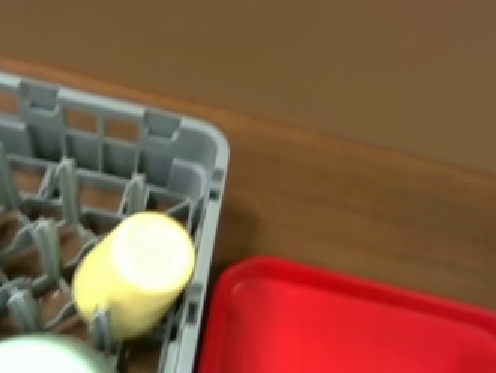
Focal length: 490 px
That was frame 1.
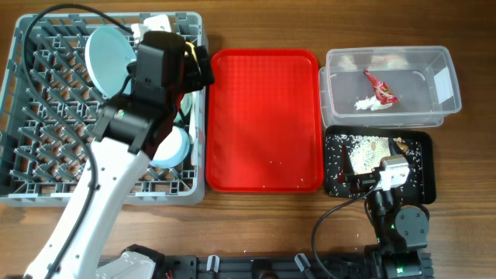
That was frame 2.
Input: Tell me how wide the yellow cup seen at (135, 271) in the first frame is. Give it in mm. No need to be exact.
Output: 87 millimetres
